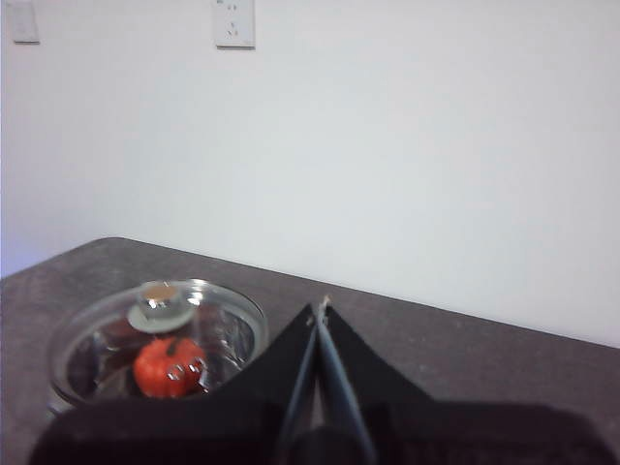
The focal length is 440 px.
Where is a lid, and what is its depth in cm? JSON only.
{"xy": [126, 362], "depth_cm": 57.6}
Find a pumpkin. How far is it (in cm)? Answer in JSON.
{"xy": [169, 363], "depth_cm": 51.0}
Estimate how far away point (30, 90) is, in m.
1.045
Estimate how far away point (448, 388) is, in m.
0.634
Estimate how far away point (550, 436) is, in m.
0.053
